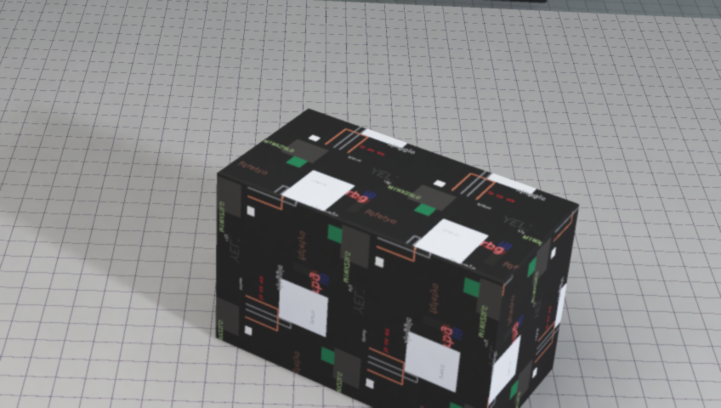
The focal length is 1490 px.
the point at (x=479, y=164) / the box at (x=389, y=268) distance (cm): 21.4
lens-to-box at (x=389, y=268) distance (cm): 55.3
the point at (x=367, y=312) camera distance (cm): 56.9
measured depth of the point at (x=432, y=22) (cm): 89.4
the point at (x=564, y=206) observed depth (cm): 57.2
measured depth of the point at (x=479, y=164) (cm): 75.7
